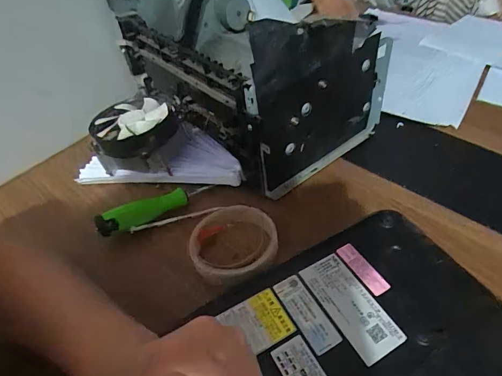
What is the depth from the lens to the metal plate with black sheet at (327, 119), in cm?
40.4
